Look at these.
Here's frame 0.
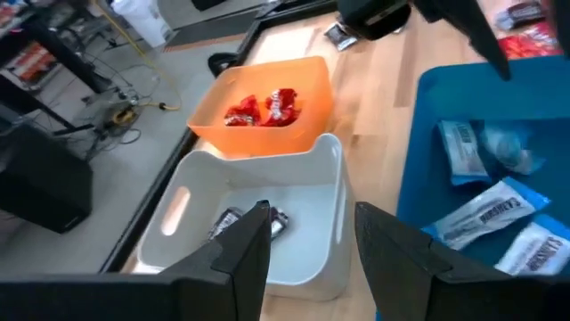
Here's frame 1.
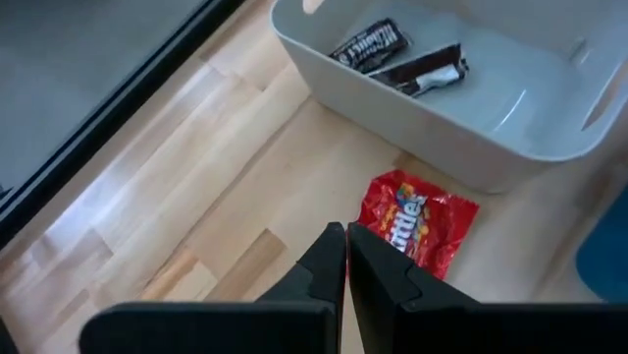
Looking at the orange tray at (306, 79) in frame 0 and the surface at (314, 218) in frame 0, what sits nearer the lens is the surface at (314, 218) in frame 0.
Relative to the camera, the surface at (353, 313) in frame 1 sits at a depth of 21 centimetres.
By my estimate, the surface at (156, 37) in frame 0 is 359 centimetres from the camera.
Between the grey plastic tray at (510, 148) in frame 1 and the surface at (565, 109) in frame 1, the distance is 12 centimetres.
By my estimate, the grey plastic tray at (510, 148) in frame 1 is 14 centimetres from the camera.
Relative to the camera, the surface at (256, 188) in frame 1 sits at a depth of 25 centimetres.
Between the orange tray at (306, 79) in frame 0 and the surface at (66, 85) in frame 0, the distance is 465 centimetres.
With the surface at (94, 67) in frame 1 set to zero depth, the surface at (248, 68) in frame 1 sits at -127 centimetres.
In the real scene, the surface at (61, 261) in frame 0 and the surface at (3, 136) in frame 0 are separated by 95 centimetres, point to point.
